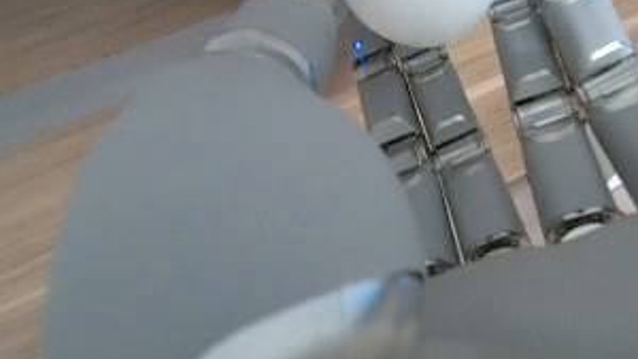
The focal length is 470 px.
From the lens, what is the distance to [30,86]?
0.526 ft

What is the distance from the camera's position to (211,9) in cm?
16.0

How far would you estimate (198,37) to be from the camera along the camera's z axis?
6.56 inches

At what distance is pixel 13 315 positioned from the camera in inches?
10.14

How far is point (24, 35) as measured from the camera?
14.6 cm

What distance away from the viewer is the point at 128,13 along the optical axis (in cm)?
15.1
